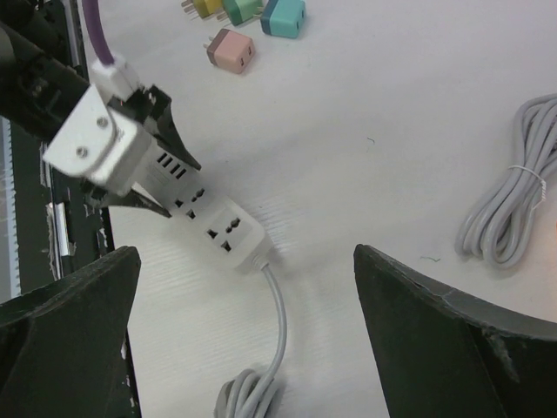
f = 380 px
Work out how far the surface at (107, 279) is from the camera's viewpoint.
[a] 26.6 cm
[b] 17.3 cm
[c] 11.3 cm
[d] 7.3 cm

[c] 11.3 cm

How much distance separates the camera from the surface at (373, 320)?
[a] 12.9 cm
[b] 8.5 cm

[a] 12.9 cm

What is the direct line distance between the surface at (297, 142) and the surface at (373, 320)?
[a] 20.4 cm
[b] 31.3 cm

[b] 31.3 cm

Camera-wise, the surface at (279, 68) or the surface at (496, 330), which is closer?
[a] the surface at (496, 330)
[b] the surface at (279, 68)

[a] the surface at (496, 330)

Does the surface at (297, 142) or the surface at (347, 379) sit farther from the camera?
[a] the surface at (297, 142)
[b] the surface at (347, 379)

[a] the surface at (297, 142)

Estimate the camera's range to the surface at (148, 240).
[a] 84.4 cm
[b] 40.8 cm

[b] 40.8 cm

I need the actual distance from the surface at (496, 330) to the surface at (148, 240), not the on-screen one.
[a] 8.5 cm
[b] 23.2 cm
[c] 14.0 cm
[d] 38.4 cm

[d] 38.4 cm

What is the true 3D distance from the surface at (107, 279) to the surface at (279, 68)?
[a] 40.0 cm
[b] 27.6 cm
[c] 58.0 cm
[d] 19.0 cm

[a] 40.0 cm

